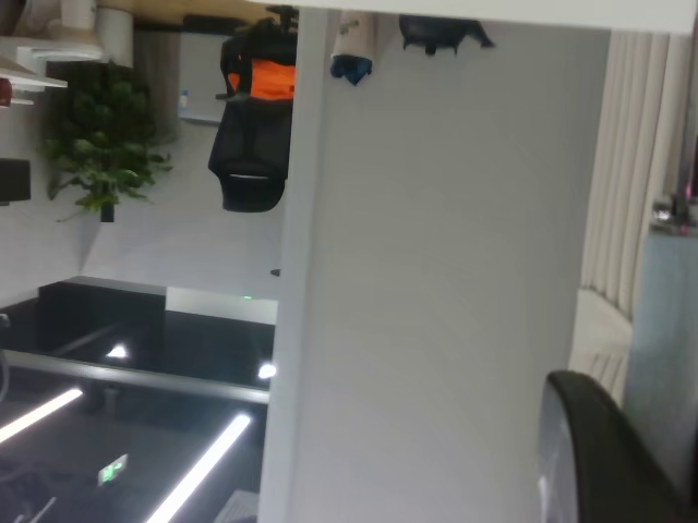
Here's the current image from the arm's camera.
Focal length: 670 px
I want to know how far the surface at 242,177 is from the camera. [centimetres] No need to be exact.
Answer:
324cm
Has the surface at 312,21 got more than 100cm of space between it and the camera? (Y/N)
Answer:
Y
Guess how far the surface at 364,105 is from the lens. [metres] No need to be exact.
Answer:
1.44m
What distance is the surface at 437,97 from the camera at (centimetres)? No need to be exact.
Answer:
139cm
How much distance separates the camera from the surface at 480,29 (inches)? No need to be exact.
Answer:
53in
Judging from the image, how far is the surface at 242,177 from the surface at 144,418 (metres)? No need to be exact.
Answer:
2.26m
